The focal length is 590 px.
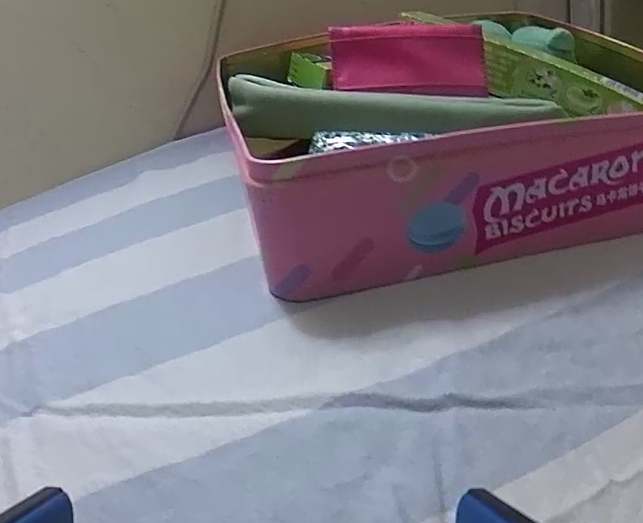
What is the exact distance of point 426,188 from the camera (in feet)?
0.867

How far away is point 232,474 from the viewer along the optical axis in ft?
0.674

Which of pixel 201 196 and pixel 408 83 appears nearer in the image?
pixel 408 83

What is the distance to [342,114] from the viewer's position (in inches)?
13.41

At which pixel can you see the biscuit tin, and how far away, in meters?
(480, 203), 0.274 meters

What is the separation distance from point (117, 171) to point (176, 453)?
34.2 cm

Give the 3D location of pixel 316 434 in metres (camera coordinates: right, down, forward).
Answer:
(-0.002, 0.065, 0.217)

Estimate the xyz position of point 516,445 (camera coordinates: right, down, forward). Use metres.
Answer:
(0.073, 0.065, 0.201)

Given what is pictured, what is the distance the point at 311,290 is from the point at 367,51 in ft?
0.572

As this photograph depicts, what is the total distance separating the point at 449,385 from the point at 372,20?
460 millimetres

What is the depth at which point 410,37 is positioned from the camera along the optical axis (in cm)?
36.2

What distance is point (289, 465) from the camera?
0.675ft

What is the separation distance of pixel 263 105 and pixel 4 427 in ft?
0.777

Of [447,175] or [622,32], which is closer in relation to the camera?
[447,175]

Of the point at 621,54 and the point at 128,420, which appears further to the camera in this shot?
the point at 621,54

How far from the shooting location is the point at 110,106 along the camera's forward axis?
504 millimetres

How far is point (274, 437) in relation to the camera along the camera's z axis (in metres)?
0.218

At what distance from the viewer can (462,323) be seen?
260 mm
